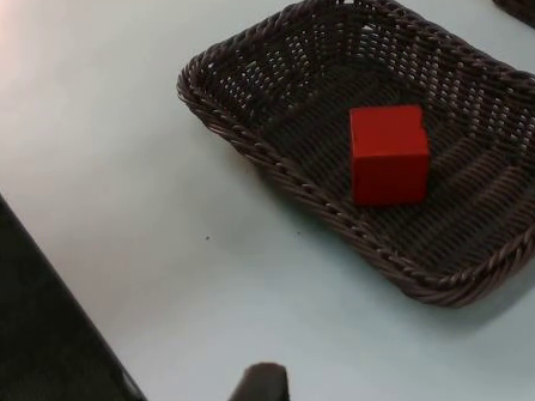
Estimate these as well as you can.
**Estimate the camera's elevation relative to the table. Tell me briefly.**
The camera is 38.9 cm above the table.

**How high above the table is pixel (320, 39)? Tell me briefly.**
Relative to the table, the height of pixel (320, 39) is 3.4 cm.

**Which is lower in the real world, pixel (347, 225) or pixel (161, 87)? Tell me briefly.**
Of pixel (347, 225) and pixel (161, 87), pixel (161, 87) is lower.

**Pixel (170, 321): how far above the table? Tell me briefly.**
Pixel (170, 321) is 0.0 cm above the table.

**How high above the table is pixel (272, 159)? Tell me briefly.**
Measured up from the table, pixel (272, 159) is at 5.8 cm.

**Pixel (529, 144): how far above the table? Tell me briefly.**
Pixel (529, 144) is 3.0 cm above the table.

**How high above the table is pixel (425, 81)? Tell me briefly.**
Relative to the table, the height of pixel (425, 81) is 2.7 cm.

